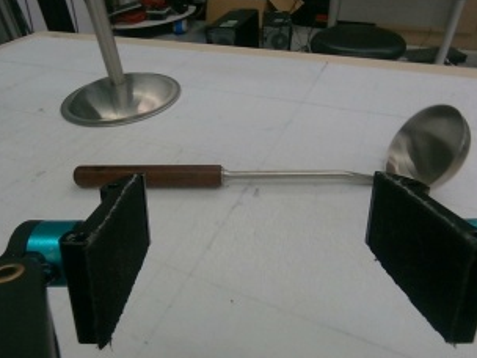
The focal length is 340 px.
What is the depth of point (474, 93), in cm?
37.5
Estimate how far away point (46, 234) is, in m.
0.076
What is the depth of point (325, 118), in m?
0.352
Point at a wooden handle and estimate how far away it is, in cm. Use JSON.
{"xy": [163, 176], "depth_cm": 27.3}
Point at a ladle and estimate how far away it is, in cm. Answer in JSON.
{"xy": [429, 146], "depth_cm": 25.4}
